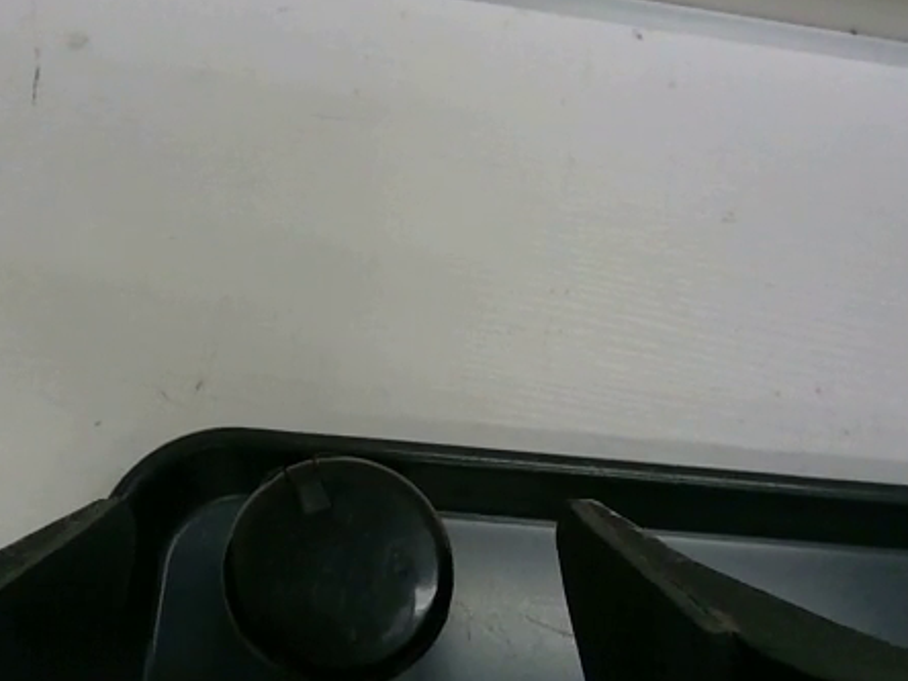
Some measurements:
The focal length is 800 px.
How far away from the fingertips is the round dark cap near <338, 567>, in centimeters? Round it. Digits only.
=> 1
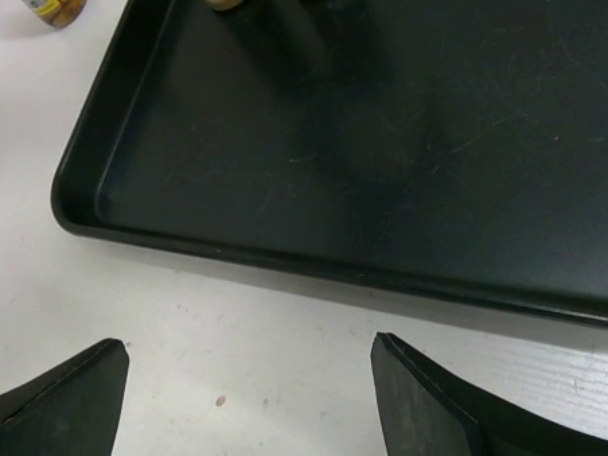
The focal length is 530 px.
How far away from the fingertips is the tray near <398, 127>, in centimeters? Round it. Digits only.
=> 16
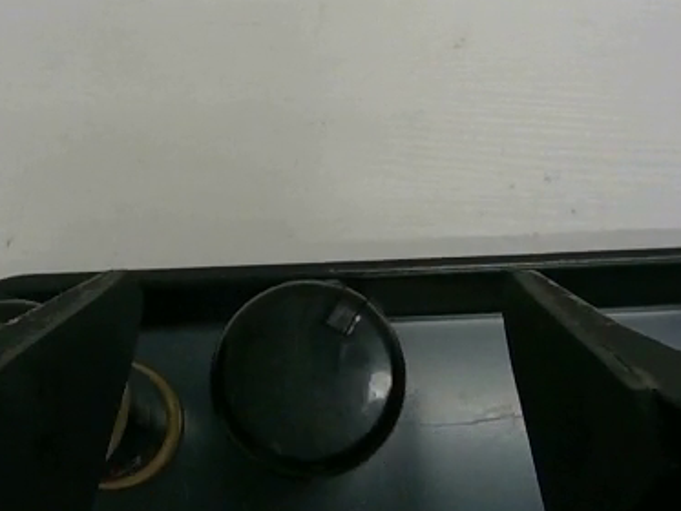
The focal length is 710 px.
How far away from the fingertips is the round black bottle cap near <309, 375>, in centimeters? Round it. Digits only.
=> 2
